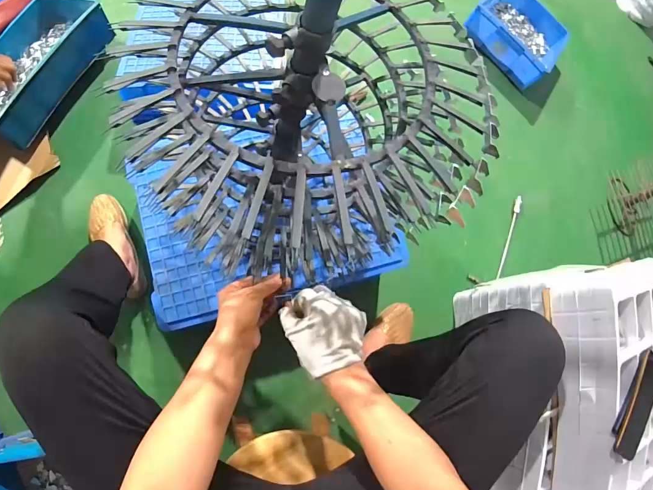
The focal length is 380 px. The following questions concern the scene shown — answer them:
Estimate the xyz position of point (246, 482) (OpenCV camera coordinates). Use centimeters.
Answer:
(-9.0, 28.0, 37.8)

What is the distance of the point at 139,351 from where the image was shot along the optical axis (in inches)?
27.18

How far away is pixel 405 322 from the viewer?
2.598ft

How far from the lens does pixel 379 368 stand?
618mm

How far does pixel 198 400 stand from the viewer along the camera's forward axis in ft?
1.148

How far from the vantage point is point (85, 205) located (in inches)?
28.42

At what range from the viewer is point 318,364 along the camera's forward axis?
444 mm

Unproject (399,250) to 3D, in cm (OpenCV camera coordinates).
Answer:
(13.3, 0.8, 68.1)

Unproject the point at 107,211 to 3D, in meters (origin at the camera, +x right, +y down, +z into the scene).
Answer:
(-0.458, -0.078, 0.703)

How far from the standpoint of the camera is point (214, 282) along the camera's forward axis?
613mm

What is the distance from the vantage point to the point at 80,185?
29.26 inches

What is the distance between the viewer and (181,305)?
59.4cm
